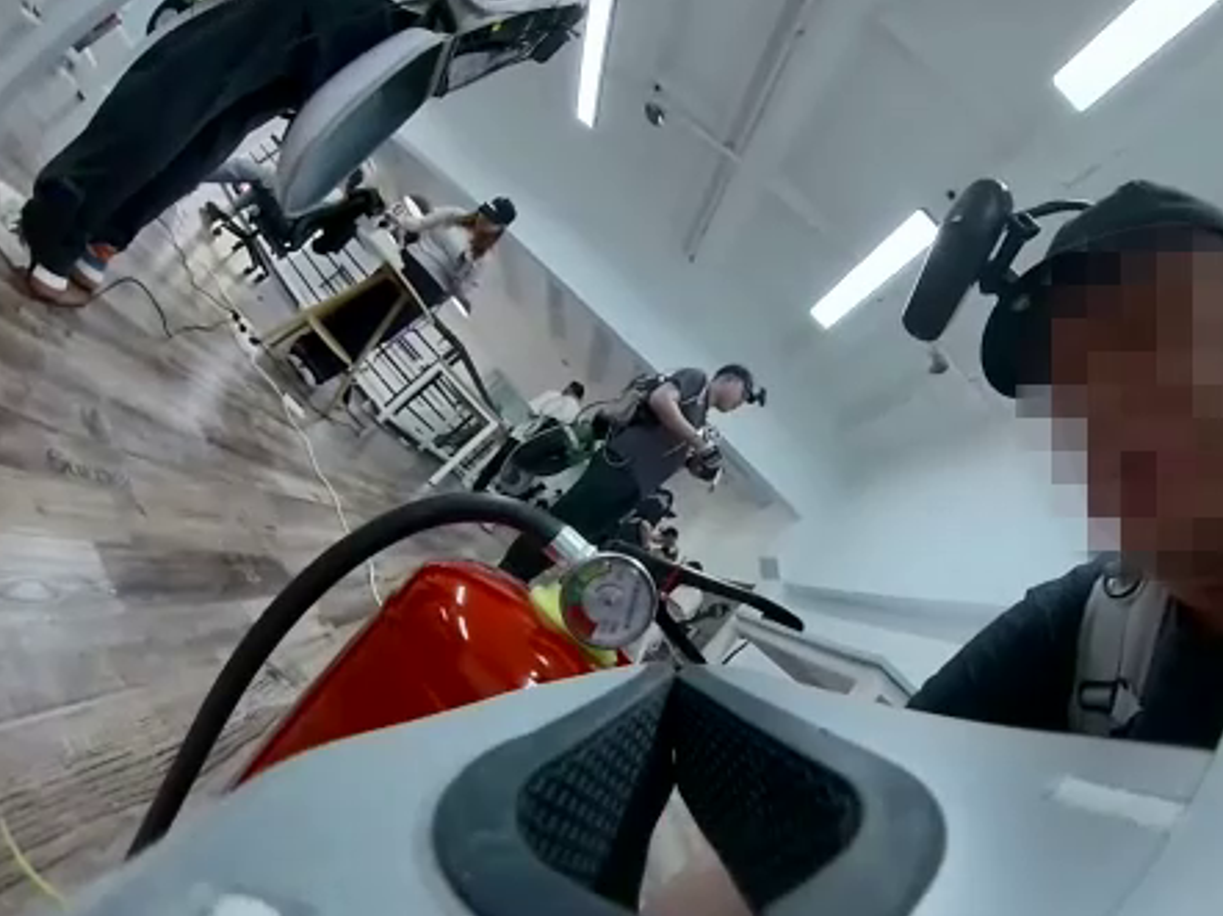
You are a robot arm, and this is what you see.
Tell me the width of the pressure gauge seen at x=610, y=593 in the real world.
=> 1.4in
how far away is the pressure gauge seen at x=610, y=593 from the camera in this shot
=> 6.1in
